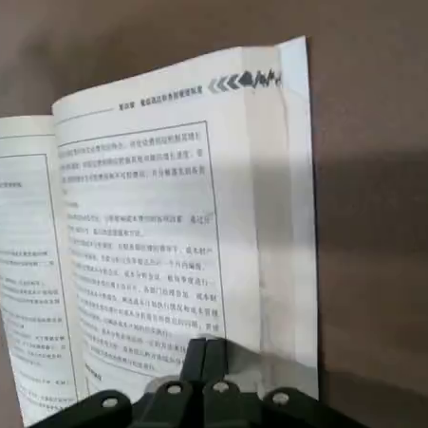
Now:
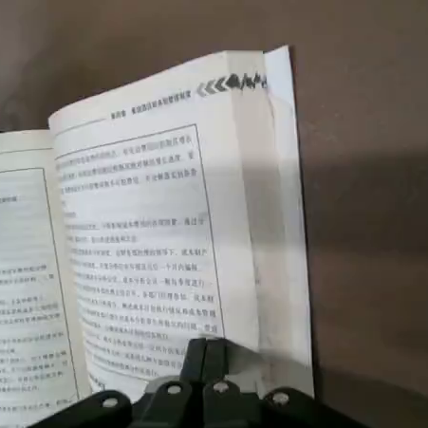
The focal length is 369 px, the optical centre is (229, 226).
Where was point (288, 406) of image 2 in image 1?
on the gripper
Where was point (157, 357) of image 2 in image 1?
[156, 352]
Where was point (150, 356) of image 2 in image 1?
[149, 351]
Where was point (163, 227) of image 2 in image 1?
[168, 223]
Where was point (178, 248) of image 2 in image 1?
[183, 245]
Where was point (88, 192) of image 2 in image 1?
[92, 182]
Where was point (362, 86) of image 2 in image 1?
[379, 86]
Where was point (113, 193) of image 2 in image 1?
[118, 184]
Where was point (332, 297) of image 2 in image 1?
[339, 298]
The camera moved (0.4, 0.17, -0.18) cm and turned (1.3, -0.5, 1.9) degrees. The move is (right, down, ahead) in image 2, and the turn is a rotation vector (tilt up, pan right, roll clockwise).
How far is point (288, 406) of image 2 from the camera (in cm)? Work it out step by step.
In image 1: it moves with the camera, so can't triangulate
Estimated depth ≈ 9.8 cm
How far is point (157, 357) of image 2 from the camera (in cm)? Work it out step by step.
In image 1: (156, 352)
Lens distortion: small
Corrected for the turn = (156, 352) rotated by (-1.3, 0.5, -1.9) degrees = (163, 364)
Parallax in y = 364 - 357 = 7 px, too small to triangulate
Estimated depth ≈ 17.8 cm
